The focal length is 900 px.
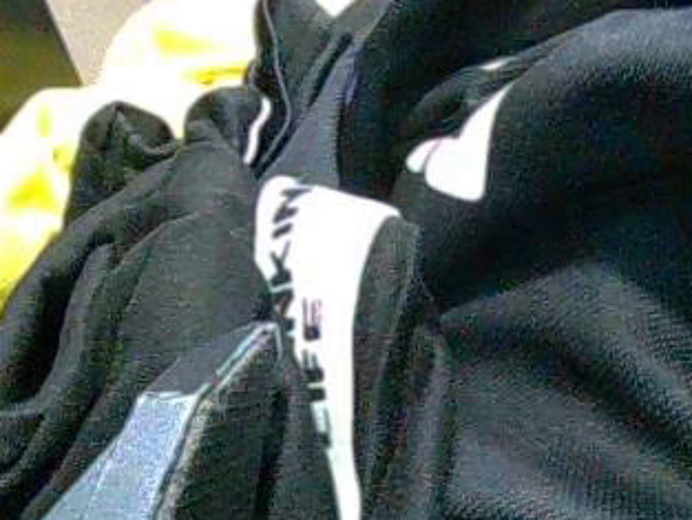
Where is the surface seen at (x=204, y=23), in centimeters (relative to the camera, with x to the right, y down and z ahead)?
(-5.4, -9.1, 35.3)

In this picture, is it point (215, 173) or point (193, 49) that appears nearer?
point (215, 173)

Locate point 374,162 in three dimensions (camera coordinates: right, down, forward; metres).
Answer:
(0.005, -0.015, 0.144)

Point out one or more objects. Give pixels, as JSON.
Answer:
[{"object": "black mesh fabric", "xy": [646, 379]}]

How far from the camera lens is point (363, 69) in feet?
0.480

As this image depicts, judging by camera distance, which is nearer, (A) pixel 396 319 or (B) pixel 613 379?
(B) pixel 613 379

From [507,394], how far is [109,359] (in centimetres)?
6.1

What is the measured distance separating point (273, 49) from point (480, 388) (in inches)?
4.49

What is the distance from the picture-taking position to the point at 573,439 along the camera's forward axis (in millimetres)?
107

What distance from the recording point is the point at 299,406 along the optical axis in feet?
0.391

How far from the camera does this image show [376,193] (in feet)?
0.466

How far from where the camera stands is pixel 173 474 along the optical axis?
0.267ft

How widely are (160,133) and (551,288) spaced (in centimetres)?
15.7

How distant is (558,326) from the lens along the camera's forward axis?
0.110 meters

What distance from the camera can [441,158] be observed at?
0.131 meters

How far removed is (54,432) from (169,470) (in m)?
0.065

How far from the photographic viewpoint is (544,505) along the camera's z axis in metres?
0.106

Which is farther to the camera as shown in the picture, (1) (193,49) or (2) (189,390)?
(1) (193,49)
